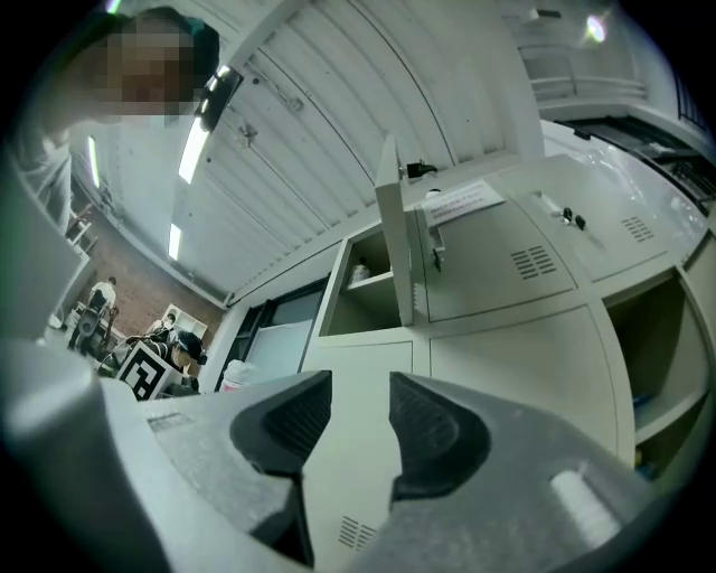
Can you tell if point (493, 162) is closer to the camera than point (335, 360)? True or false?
false

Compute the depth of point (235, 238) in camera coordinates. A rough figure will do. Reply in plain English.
In camera coordinates, point (235, 238) has a depth of 2.24 metres.

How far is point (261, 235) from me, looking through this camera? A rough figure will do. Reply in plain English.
The estimated depth of point (261, 235) from the camera is 2.15 metres.

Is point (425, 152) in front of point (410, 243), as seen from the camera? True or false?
false

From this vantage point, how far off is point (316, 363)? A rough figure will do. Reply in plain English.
In this image, the depth of point (316, 363) is roughly 0.39 metres.

